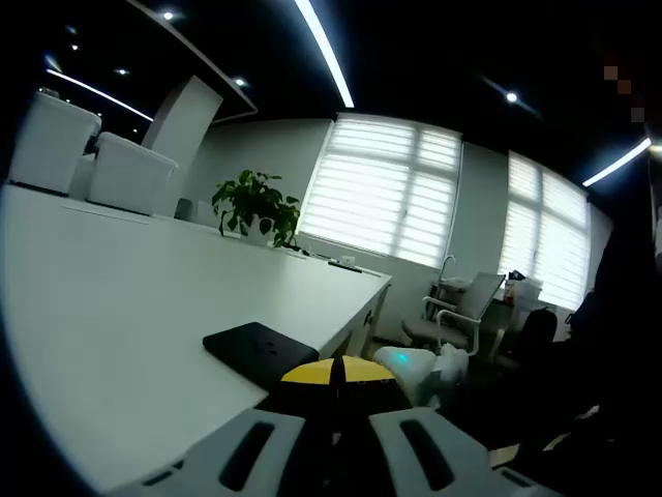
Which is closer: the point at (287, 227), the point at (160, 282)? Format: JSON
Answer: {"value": "point at (160, 282)"}
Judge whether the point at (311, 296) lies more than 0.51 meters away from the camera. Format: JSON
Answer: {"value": false}
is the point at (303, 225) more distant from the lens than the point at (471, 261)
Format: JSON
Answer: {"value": true}
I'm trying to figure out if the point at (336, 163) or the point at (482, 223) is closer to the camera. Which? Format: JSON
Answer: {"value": "point at (482, 223)"}
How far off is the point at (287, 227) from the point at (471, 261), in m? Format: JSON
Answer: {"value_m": 2.06}
